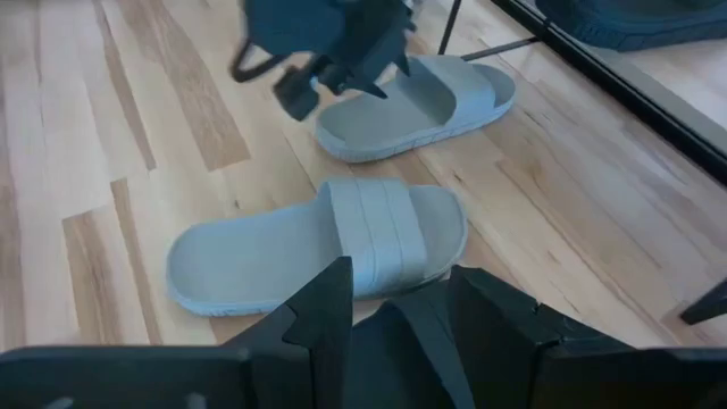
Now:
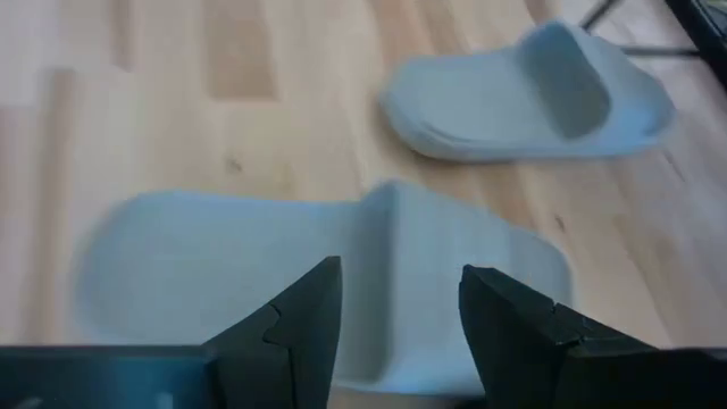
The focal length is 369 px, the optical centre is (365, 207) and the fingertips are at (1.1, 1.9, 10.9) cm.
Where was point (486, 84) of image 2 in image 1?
[381, 107]
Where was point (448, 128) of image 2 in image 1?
[360, 143]
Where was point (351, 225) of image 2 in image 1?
[311, 214]
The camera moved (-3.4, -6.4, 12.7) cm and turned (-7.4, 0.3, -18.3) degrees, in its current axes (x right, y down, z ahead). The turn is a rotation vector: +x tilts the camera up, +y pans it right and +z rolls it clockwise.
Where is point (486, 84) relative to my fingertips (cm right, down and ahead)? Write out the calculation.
In image 1: (381, 107)
Lens distortion: small
With the camera's turn undone = (381, 107) rotated by (7.4, -0.3, 18.3) degrees = (419, 65)
Shift in x = 419 - 486 = -67 px
Pixels from centre = 419 - 365 = 54 px
Depth = (focal length · move right - pixels from centre · move ahead) / shift = (369 · (-3.4) - 54 · 12.7) / (-67) = (-1254.6 - 685.8) / (-67) = -1940.4 / (-67) = 29.0 cm
Right of the camera = (x - centre x) · depth / focal length = (486 - 365) · 29.0 / 369 = 9.5 cm
Down from the camera = (y - centre y) · depth / focal length = (84 - 207) · 29.0 / 369 = -9.7 cm
Offset = (right, down, depth) - fingertips = (9.5, -9.7, 29.0) - (1.1, 1.9, 10.9) = (8.4, -11.6, 18.1) cm
Between the fingers? no
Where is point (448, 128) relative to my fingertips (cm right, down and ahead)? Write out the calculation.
In image 1: (360, 143)
Lens distortion: small
With the camera's turn undone = (360, 143) rotated by (7.4, -0.3, 18.3) degrees = (387, 95)
Shift in x = 387 - 448 = -61 px
Pixels from centre = 387 - 365 = 22 px
Depth = (focal length · move right - pixels from centre · move ahead) / shift = (369 · (-3.4) - 22 · 12.7) / (-61) = (-1254.6 - 279.4) / (-61) = -1534 / (-61) = 25.1 cm
Right of the camera = (x - centre x) · depth / focal length = (448 - 365) · 25.1 / 369 = 5.6 cm
Down from the camera = (y - centre y) · depth / focal length = (128 - 207) · 25.1 / 369 = -5.4 cm
Offset = (right, down, depth) - fingertips = (5.6, -5.4, 25.1) - (1.1, 1.9, 10.9) = (4.5, -7.3, 14.2) cm
Between the fingers? no
